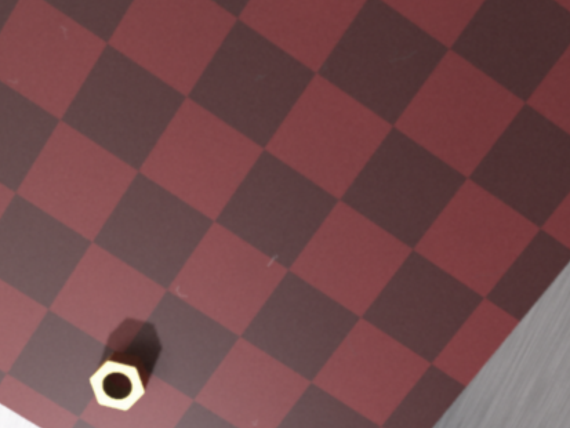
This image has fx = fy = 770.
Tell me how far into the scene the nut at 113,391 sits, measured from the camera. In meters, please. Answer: 0.217 m
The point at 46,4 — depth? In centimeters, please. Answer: 19.0 cm
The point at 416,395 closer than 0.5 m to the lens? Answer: yes
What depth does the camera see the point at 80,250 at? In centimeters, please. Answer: 20.9 cm
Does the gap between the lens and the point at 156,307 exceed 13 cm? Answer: yes
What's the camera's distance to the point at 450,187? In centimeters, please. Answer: 19.8 cm
